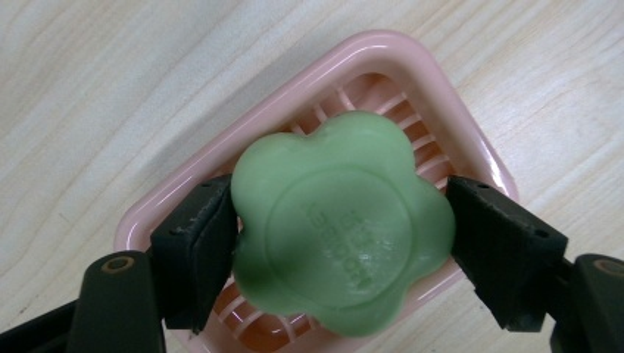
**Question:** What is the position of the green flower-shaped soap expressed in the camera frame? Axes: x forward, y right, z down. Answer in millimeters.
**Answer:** [71, 7, 12]

